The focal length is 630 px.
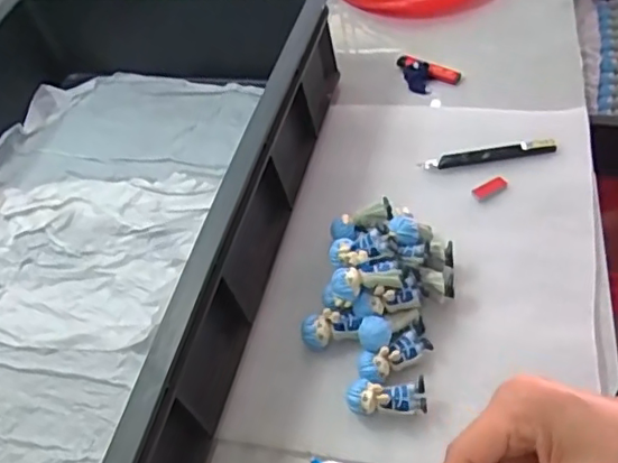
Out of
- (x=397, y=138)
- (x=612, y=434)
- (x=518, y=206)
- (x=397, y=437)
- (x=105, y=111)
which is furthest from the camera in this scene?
(x=105, y=111)

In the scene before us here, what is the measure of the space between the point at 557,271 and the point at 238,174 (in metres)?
0.298

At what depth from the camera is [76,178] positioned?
741 mm

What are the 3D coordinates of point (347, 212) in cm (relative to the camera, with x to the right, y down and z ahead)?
(3.8, -1.9, 62.2)

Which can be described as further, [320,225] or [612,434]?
[320,225]

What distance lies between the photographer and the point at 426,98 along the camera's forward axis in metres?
0.739

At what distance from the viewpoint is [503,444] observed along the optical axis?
10.24 inches

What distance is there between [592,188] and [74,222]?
0.533 m

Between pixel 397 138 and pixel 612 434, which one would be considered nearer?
pixel 612 434

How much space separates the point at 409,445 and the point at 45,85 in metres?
0.650

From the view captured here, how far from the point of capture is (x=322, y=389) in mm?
525

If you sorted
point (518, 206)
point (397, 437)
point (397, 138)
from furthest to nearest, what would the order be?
point (397, 138), point (518, 206), point (397, 437)

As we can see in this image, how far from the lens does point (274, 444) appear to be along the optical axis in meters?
0.508

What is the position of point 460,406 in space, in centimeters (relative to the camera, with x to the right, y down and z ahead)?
(12.2, 14.1, 50.4)

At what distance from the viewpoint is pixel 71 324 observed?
2.021 feet

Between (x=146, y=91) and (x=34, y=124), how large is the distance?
143mm

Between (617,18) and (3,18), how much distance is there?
90.1cm

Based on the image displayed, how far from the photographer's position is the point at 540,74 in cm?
73.5

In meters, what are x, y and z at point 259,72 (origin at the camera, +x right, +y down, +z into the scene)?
(-0.059, -0.194, 0.784)

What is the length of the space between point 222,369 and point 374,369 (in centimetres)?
12.6

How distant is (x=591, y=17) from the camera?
1021 millimetres

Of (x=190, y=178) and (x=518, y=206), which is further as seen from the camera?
(x=190, y=178)

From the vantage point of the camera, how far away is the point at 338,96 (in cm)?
78.8
